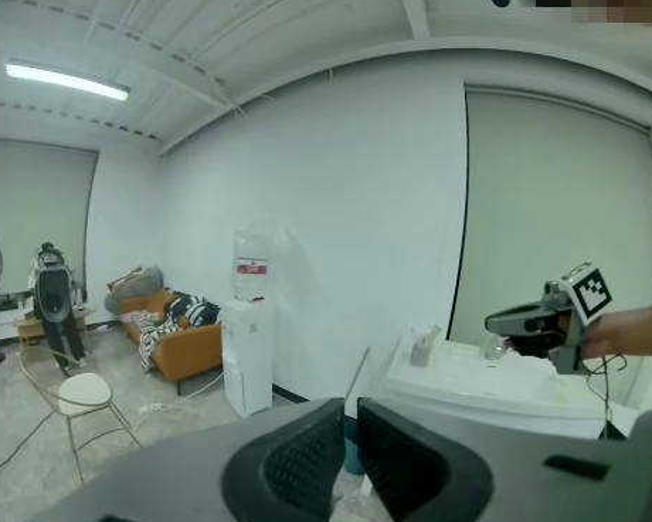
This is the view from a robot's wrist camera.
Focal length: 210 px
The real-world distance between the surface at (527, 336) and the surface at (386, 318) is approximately one hundred four centimetres.
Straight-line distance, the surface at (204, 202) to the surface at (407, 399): two hundred sixty-eight centimetres.
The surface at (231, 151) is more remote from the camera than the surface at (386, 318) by ninety centimetres.
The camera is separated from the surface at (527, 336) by twenty-three centimetres.
